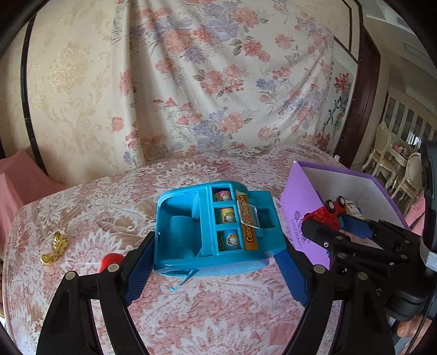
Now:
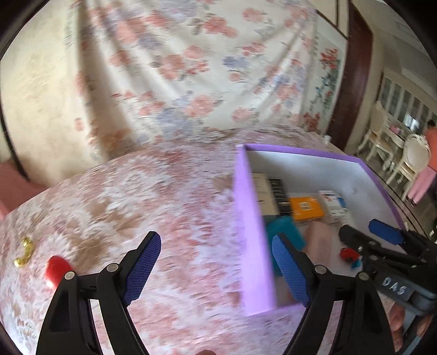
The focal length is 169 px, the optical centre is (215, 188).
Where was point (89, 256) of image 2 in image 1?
hidden
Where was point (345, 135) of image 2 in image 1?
[351, 155]
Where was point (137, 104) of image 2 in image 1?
[177, 113]
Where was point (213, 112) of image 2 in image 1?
[243, 129]
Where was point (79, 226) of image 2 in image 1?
[132, 225]
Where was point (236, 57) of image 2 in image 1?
[267, 80]
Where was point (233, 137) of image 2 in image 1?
[268, 153]
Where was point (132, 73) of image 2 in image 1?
[176, 82]
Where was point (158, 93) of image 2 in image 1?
[197, 105]
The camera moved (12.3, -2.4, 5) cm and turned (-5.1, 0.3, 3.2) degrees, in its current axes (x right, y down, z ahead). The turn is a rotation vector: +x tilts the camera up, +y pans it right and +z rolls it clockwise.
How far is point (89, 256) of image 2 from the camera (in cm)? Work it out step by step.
Match in image 1: hidden, so can't triangulate
Depth by eye ≈ 22.8 cm
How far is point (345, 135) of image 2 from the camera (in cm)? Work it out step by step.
Match in image 1: (351, 155)
Lens distortion: too large to triangulate
Depth by eye ≈ 180.5 cm
